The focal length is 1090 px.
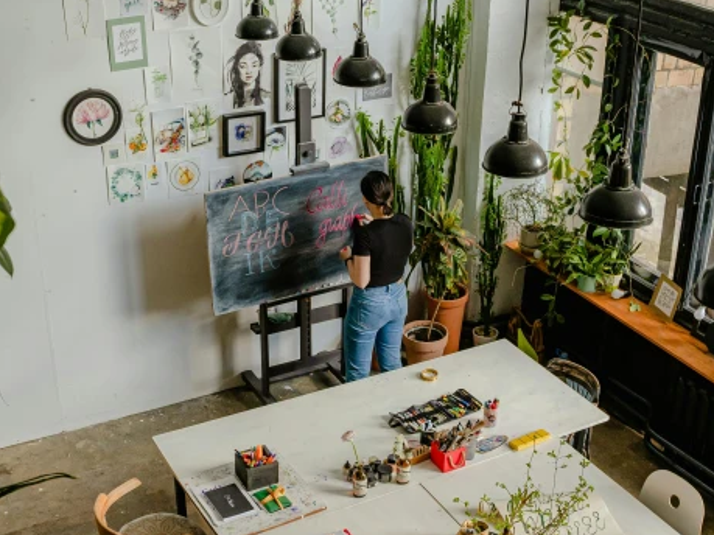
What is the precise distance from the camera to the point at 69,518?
19.8 ft

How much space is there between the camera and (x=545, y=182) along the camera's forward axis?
303 inches

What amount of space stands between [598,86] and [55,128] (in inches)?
136

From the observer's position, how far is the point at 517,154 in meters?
4.69

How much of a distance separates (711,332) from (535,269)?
59.5 inches

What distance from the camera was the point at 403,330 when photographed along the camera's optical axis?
727 centimetres

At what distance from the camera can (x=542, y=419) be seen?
551cm

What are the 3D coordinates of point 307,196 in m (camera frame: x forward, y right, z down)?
(6.79, -0.31, -0.44)

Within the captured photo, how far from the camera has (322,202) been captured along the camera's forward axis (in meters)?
6.87

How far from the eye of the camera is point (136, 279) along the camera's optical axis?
665cm

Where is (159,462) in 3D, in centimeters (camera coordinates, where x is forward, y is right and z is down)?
(653, -119, 118)

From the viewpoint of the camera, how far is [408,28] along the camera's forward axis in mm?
7023

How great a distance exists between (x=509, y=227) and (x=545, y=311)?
640 millimetres

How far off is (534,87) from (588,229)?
1027 mm

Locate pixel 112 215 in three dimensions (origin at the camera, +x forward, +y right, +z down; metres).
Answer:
(6.45, -1.45, -0.31)

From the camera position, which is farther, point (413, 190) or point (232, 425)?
point (413, 190)

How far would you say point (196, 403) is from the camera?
23.3 feet

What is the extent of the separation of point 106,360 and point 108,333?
18cm

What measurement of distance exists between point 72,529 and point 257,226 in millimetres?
2071

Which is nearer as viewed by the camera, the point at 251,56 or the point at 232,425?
the point at 232,425
